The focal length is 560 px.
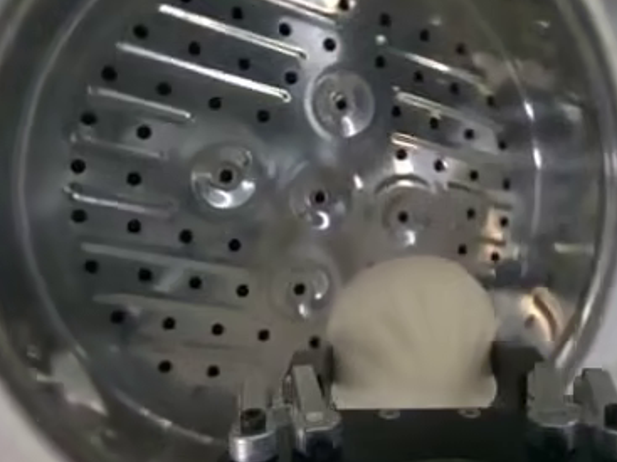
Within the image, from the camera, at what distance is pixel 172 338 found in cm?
30.2

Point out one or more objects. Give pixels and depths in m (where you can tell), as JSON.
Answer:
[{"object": "baozi", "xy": [412, 331]}, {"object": "bare perforated tray", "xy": [254, 197], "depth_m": 0.301}]

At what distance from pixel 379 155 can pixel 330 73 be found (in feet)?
0.171

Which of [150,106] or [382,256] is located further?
[382,256]

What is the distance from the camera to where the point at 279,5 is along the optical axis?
0.952 ft

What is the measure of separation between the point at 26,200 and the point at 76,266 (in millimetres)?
37

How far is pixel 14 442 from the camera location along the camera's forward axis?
0.241 metres

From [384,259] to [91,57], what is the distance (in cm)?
17.9

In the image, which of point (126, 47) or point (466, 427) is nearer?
point (466, 427)

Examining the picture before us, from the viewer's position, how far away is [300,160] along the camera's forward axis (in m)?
0.303

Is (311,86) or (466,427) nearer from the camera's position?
(466,427)

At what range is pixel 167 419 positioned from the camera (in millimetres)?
303

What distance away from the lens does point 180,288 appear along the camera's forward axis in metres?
0.299

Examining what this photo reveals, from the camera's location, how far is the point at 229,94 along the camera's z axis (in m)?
0.290

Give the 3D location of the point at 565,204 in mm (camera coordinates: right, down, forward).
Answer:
(151, -16, 307)

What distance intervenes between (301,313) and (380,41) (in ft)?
0.520

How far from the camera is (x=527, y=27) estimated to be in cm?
29.0

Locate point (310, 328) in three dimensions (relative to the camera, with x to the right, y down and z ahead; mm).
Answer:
(2, 55, 318)
